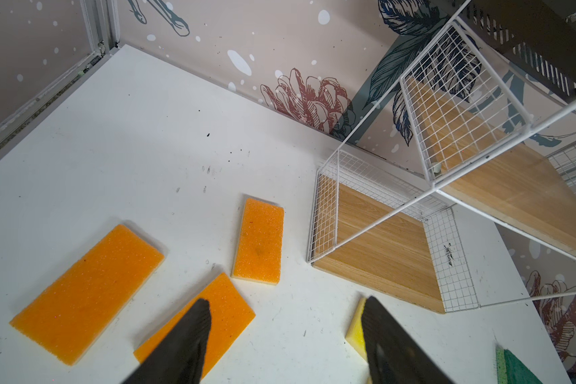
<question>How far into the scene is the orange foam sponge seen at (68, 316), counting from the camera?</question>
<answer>22.4 cm.</answer>
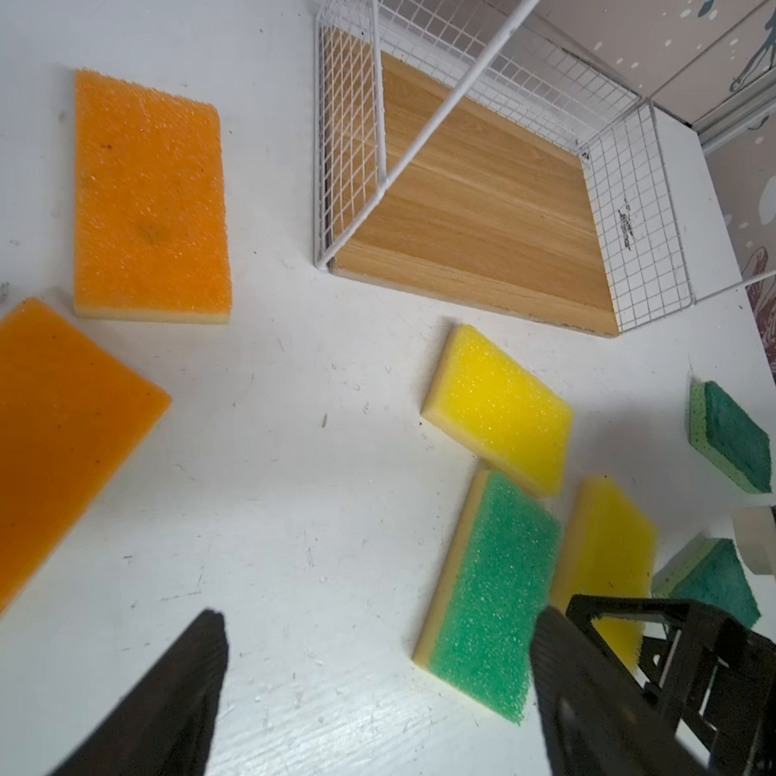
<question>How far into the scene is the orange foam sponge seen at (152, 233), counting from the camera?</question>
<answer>21.3 cm.</answer>
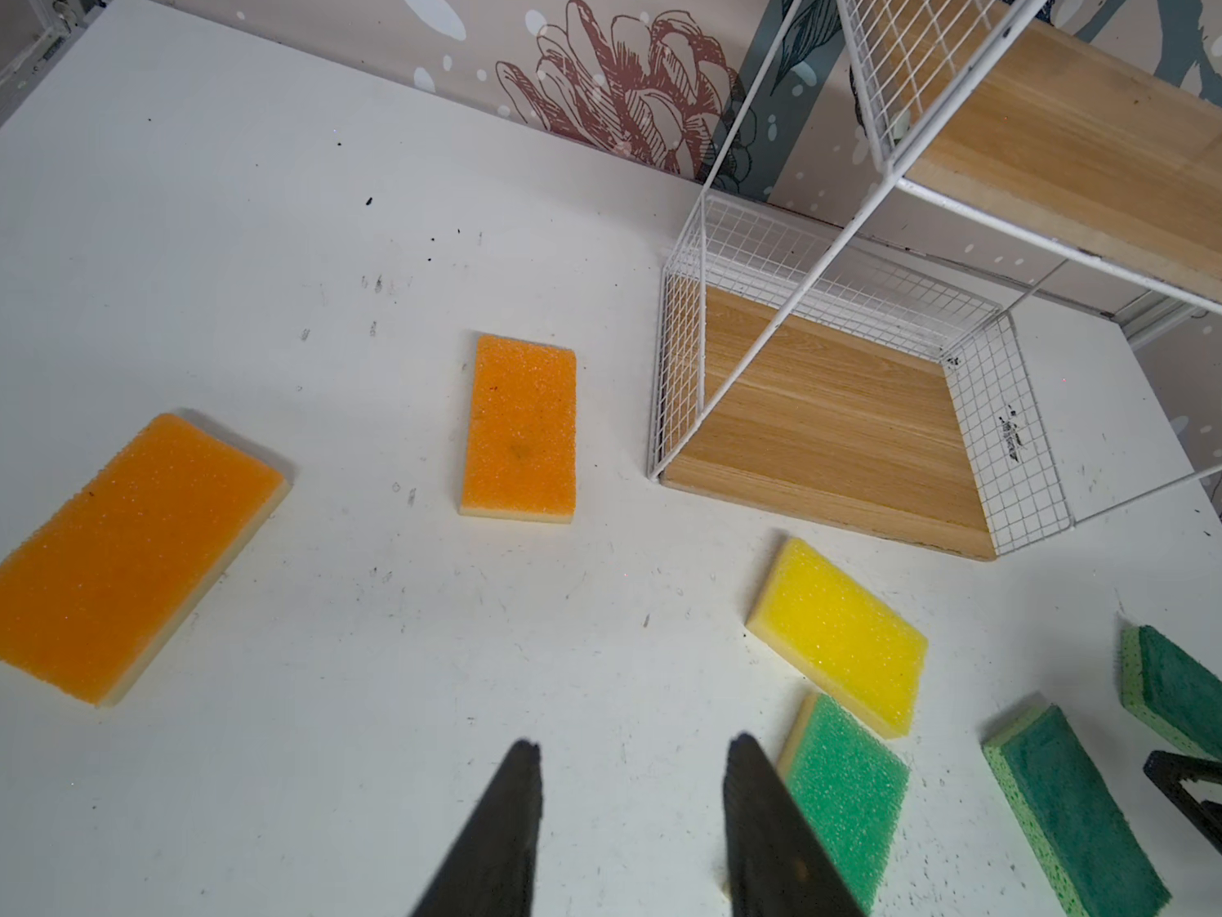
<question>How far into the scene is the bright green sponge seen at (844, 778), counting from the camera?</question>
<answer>31.9 cm.</answer>
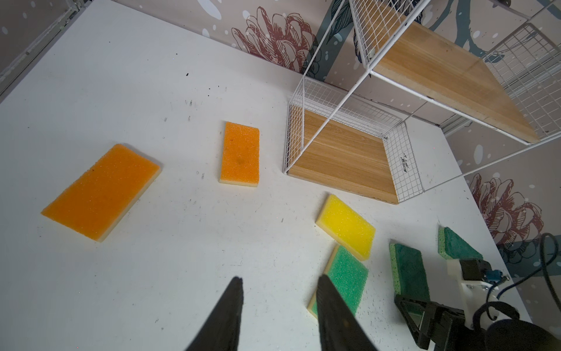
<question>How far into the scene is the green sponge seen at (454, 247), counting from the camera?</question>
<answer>47.3 cm.</answer>
